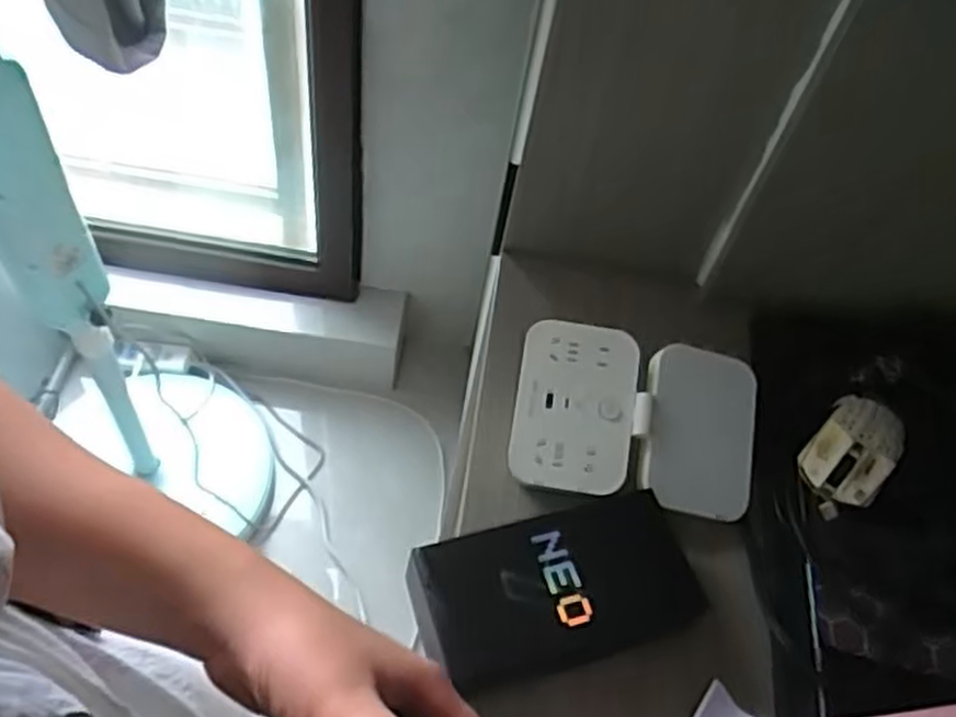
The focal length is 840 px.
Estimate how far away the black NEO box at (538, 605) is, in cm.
57.9
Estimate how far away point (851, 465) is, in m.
0.636
